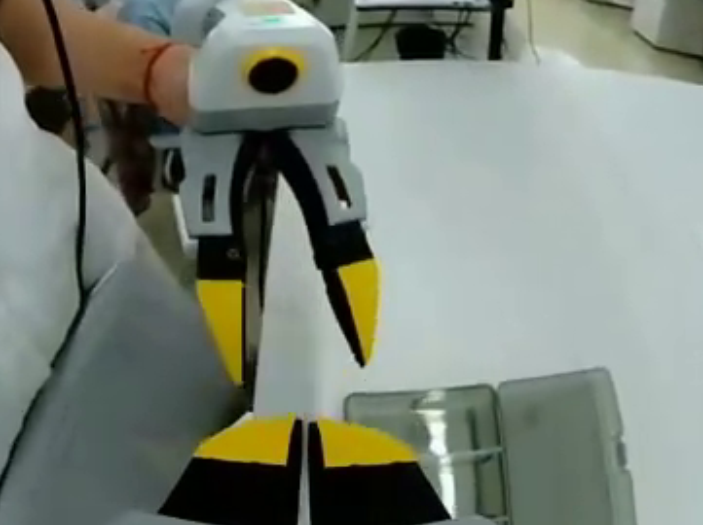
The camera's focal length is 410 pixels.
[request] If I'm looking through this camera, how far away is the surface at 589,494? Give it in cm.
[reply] The camera is 25.1 cm from the surface at 589,494.
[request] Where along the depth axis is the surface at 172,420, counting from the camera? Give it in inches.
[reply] Its depth is about 11.0 in.
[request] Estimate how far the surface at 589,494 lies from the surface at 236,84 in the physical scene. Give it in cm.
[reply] It's about 37.3 cm.
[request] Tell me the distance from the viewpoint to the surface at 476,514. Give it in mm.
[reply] 273 mm.
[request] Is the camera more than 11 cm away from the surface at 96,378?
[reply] Yes.
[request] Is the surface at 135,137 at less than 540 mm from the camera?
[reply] No.
